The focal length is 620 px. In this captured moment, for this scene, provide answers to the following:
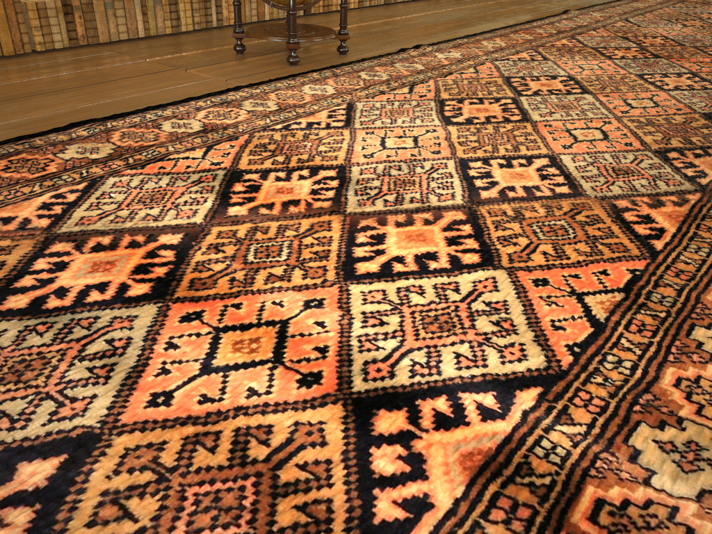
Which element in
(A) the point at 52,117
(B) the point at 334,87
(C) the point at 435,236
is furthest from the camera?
(B) the point at 334,87

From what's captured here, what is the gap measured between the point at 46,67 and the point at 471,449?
18.6 ft

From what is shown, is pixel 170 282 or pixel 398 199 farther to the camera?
pixel 398 199

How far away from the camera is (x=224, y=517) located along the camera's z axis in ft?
5.17

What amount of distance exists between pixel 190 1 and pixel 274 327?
6.42m

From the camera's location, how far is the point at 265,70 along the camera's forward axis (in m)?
5.95

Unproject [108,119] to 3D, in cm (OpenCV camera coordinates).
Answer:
(-176, -113, 437)

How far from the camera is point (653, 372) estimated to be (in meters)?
2.14

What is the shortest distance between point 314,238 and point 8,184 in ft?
5.78

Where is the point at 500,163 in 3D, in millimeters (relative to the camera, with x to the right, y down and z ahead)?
(918, -736, 3904)

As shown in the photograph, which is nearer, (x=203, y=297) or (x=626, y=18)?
(x=203, y=297)

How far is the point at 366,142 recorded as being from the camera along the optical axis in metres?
4.14

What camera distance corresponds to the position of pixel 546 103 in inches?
203

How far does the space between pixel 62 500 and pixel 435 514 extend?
971mm

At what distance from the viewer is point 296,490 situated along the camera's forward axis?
166 cm

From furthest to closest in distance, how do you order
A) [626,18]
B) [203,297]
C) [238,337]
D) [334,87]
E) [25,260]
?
[626,18], [334,87], [25,260], [203,297], [238,337]

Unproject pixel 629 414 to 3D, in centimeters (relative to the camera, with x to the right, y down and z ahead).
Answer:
(87, 43, 196)

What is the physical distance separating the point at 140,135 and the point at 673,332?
3366 mm

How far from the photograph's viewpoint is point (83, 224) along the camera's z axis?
9.71 feet

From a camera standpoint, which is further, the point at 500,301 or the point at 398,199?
the point at 398,199

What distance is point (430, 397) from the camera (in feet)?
6.54

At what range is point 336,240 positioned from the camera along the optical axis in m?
2.92

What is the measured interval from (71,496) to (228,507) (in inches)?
16.3
